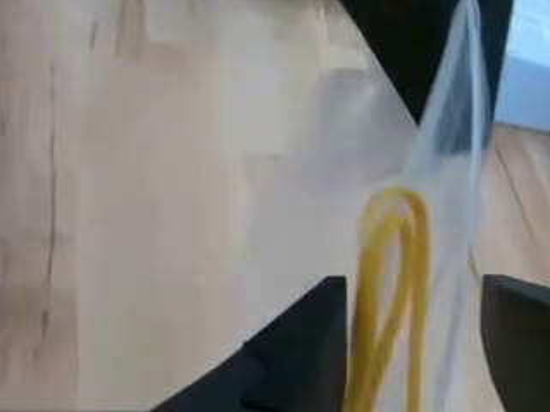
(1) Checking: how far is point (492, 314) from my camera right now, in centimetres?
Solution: 9.6 centimetres
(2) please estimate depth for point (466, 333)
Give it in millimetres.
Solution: 364 millimetres
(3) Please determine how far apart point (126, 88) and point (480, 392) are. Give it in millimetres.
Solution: 287 millimetres
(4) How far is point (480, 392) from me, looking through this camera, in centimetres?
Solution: 34.4 centimetres
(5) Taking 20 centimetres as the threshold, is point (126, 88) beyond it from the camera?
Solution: Yep
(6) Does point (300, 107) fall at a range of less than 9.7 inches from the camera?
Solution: Nope
